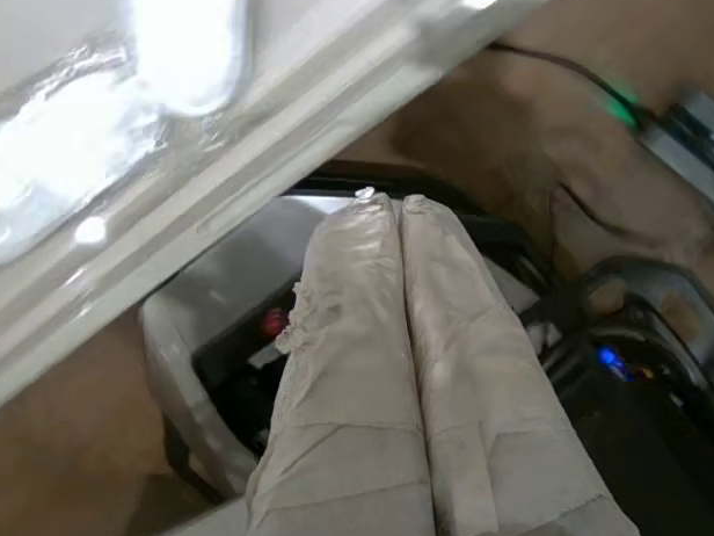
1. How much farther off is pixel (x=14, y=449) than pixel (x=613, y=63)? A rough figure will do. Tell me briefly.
The front-to-back separation from pixel (x=613, y=63) back to pixel (x=14, y=449) is 13 in.
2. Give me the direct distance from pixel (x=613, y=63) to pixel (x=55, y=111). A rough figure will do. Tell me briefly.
The segment joining pixel (x=613, y=63) and pixel (x=55, y=111) has a length of 28 in.
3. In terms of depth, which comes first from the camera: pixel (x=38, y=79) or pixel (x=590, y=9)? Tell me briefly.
Comparing pixel (x=38, y=79) and pixel (x=590, y=9), the smaller distance from the camera belongs to pixel (x=38, y=79).
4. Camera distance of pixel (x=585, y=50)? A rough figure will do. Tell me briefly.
Looking through the camera, pixel (x=585, y=50) is about 38 in away.
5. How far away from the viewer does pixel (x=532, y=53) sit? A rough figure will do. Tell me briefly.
The depth of pixel (x=532, y=53) is 39 in.
